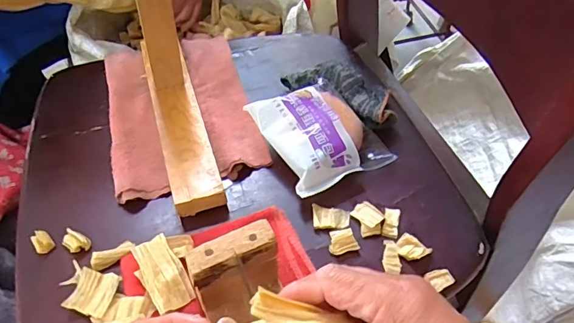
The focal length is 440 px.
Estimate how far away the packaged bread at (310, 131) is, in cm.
43.4
